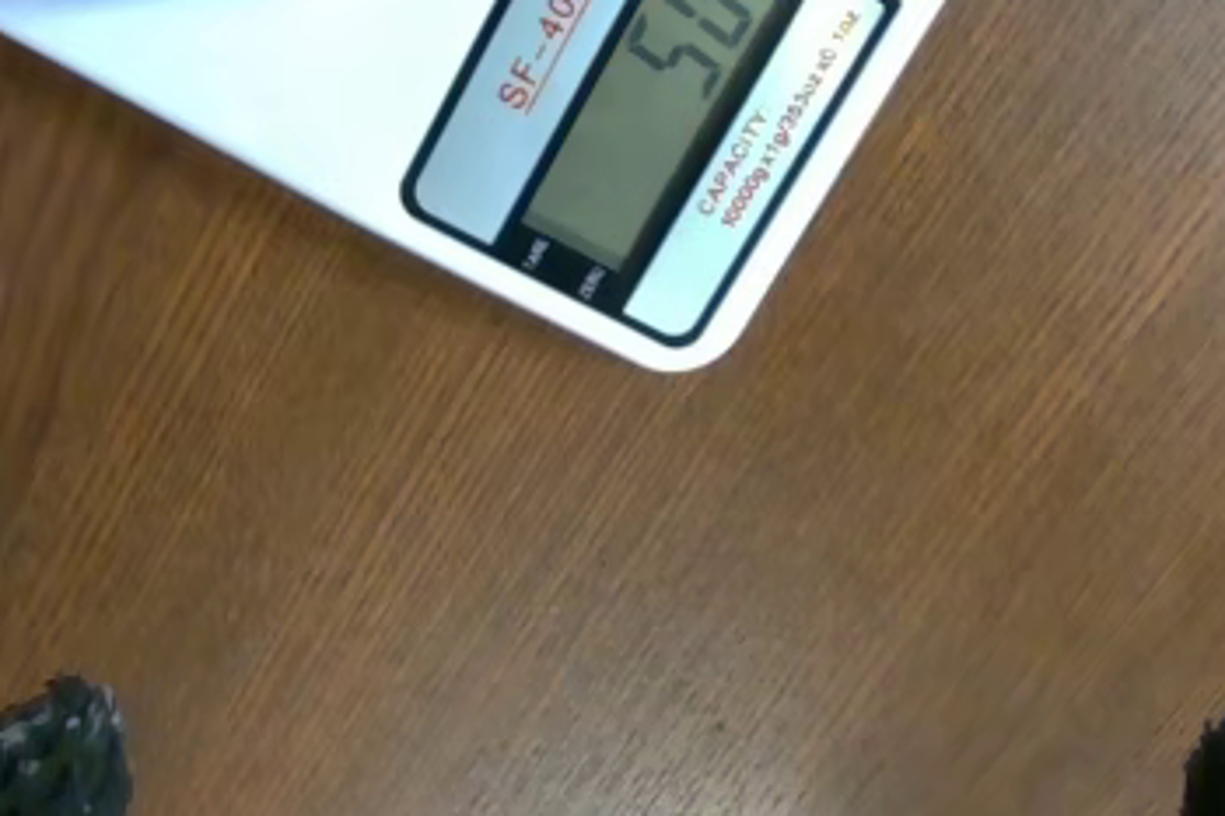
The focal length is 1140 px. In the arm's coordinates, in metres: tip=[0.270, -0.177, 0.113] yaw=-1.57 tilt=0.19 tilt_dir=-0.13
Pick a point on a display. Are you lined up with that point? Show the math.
Display: at (712, 12)
Going straight down, the gripper lands at: (657, 369)
Offset right in the picture: about 0.008 m
Offset up in the picture: about 0.063 m
Picture right, in the arm's axes = (cos(yaw), sin(yaw)) = (cos(-1.57), sin(-1.57)) = (0.001, -1.000)
Picture up, in the arm's axes = (-sin(yaw), cos(yaw)) = (1.000, 0.001)
Move = offset right * picture right + offset up * picture up = 0.008 * (0.001, -1.000) + 0.063 * (1.000, 0.001) = (0.063, -0.008) m
New position = tip + move = (0.270, -0.177) + (0.063, -0.008) = (0.333, -0.185) m
Distance to move = sqrt(0.063^2 + (-0.008)^2) = 0.064 m
Lined up (within 0.02 m)? 0.064 >= 0.02, so no
